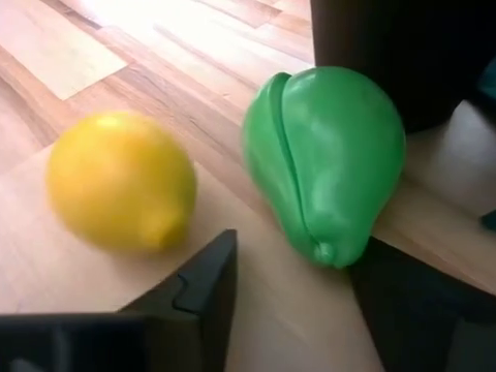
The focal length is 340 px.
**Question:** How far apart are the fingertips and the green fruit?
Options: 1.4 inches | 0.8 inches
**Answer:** 1.4 inches

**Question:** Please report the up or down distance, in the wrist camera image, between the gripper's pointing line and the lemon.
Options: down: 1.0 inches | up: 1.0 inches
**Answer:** up: 1.0 inches

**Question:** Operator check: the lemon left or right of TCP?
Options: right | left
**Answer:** left

